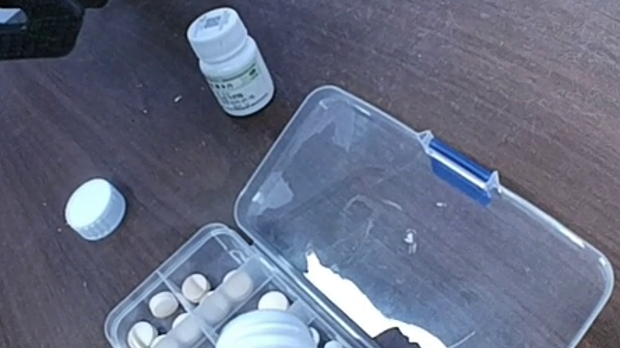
The white cap at x=95, y=207 appears at a camera distance of 22.1 centimeters.
For the small bottle at x=232, y=63, the width is 2.8 centimeters.
In this image, the depth of the small bottle at x=232, y=63 is roughly 21.2 centimeters.
Taking depth into account, the small bottle at x=232, y=63 and the white cap at x=95, y=207 are 9.5 centimeters apart.
